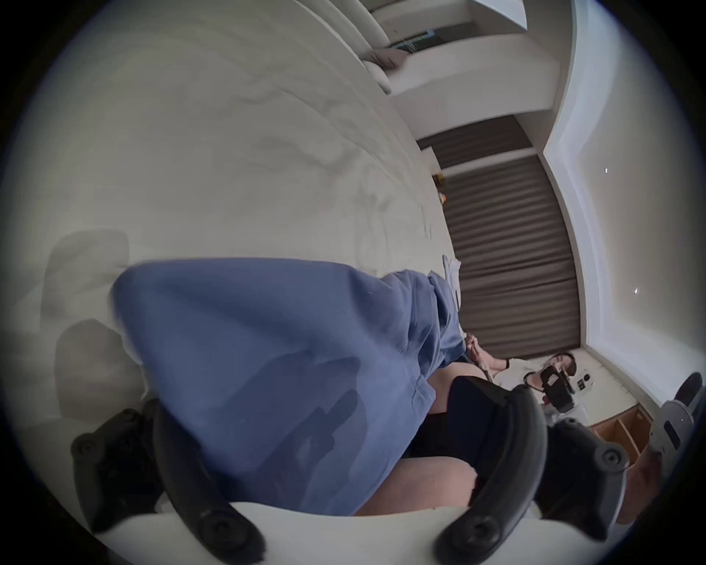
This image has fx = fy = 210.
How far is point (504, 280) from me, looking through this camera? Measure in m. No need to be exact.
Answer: 2.74 meters
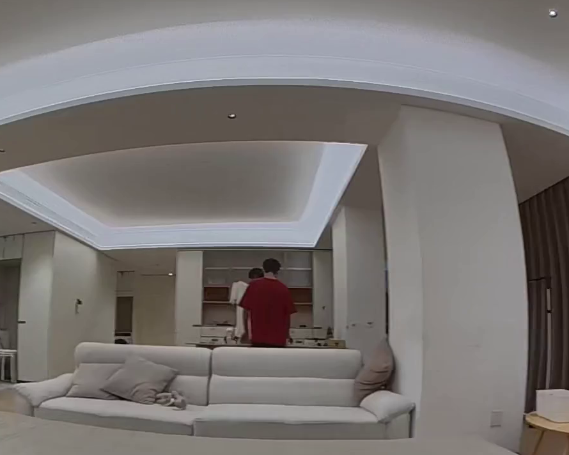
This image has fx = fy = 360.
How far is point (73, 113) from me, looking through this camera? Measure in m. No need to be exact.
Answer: 2.25 meters
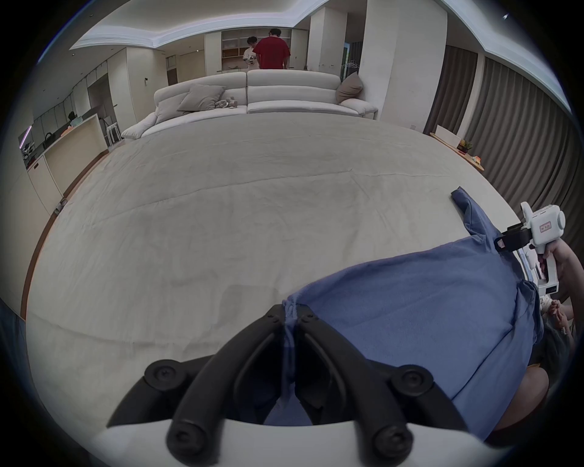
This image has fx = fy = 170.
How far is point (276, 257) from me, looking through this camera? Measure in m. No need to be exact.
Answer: 0.18 meters
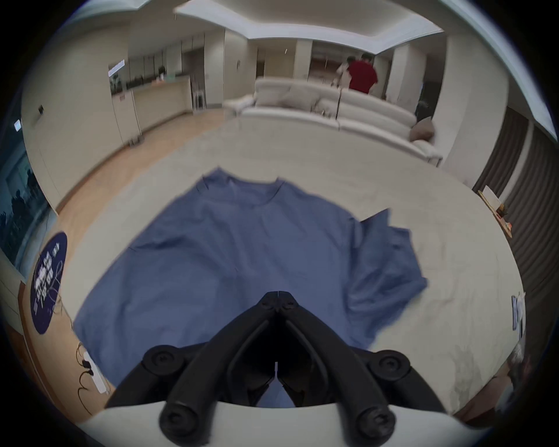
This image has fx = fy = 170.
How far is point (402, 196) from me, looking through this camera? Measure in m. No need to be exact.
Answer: 0.38 meters
